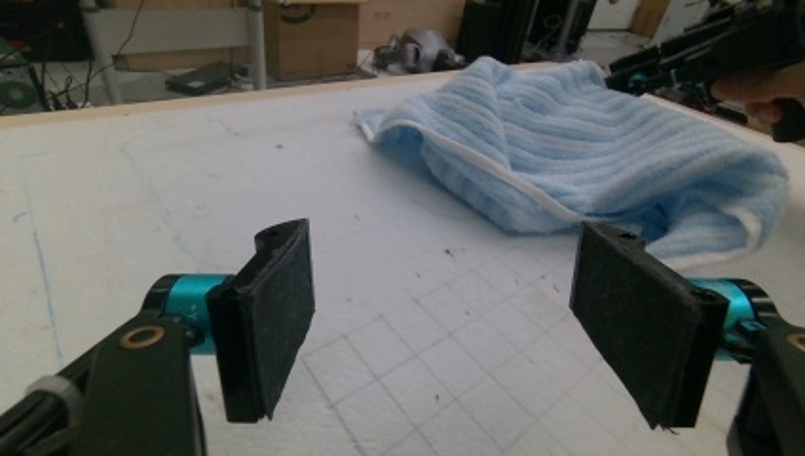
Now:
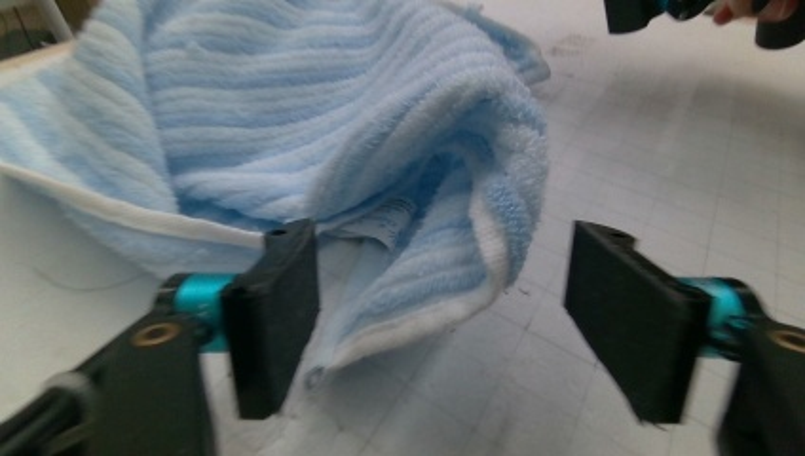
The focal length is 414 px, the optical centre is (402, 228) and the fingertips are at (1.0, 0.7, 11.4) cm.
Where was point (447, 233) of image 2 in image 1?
[705, 226]
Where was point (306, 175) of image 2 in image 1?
[583, 188]
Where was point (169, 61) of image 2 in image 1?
[503, 106]
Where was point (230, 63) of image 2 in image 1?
[531, 116]
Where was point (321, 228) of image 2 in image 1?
[594, 220]
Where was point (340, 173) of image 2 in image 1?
[629, 186]
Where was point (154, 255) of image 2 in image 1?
[517, 202]
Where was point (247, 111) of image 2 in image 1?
[537, 145]
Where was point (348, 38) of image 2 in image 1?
[599, 119]
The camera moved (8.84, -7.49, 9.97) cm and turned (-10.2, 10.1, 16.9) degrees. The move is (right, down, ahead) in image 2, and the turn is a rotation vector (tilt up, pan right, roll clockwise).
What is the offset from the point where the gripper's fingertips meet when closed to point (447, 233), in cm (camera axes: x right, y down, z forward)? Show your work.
Match in image 1: (705, 226)
Lens distortion: small
With the camera's turn undone = (705, 226) rotated by (10.2, -10.1, -16.9) degrees = (591, 84)
Parallax in y = 84 - 233 = -149 px
Pixels from centre = 84 - 228 = -144 px
Depth = (focal length · move down - pixels from centre · move ahead) / parallax = (414 · (-7.49) - (-144) · 9.97) / (-149) = (-3100.86 - (-1435.68)) / (-149) = -1665.18 / (-149) = 11.2 cm
Right of the camera = (x - centre x) · depth / focal length = (447 - 402) · 11.2 / 414 = 1.2 cm
Down from the camera = (y - centre y) · depth / focal length = (233 - 228) · 11.2 / 414 = 0.1 cm
From the fingertips = (right, down, depth) - fingertips = (1.2, 0.1, 11.2) - (1.0, 0.7, 11.4) = (0.2, -0.6, -0.2) cm
Between the fingers? yes
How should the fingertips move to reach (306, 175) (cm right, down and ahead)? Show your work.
Match in image 1: (583, 188)
Lens distortion: small
With the camera's turn undone = (583, 188) rotated by (10.2, -10.1, -16.9) degrees = (479, 76)
Parallax in x = 479 - 306 = 173 px
Pixels from centre = 479 - 402 = 77 px
Depth = (focal length · move right - pixels from centre · move ahead) / parallax = (414 · 8.84 - 77 · 9.97) / 173 = (3659.76 - 767.69) / 173 = 2892.07 / 173 = 16.7 cm
Right of the camera = (x - centre x) · depth / focal length = (306 - 402) · 16.7 / 414 = -3.9 cm
Down from the camera = (y - centre y) · depth / focal length = (175 - 228) · 16.7 / 414 = -2.1 cm
From the fingertips = (right, down, depth) - fingertips = (-3.9, -2.1, 16.7) - (1.0, 0.7, 11.4) = (-4.9, -2.8, 5.3) cm
Between the fingers? no
